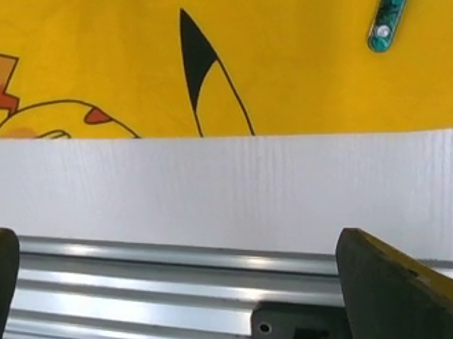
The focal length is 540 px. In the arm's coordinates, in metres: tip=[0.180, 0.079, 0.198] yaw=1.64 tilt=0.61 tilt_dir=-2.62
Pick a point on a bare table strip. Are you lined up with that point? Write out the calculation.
Bare table strip: at (231, 184)
Spot straight below the gripper: (272, 98)
Gap right in the image ≈ -0.024 m
Gap up in the image ≈ -0.059 m
Image right, in the arm's axes = (cos(yaw), sin(yaw)) = (cos(1.64), sin(1.64)) = (-0.069, 0.998)
Image up, in the arm's axes = (-sin(yaw), cos(yaw)) = (-0.998, -0.069)
Move = gap right × image right + gap up × image up = -0.024 × (-0.069, 0.998) + (-0.059) × (-0.998, -0.069) = (0.061, -0.020) m
Target = tip + move = (0.180, 0.079) + (0.061, -0.020) = (0.241, 0.059) m
Length of the move = √(0.061² + (-0.020)²) = 0.064 m
Lined up (within 0.02 m)? 0.064 ≥ 0.02, so no
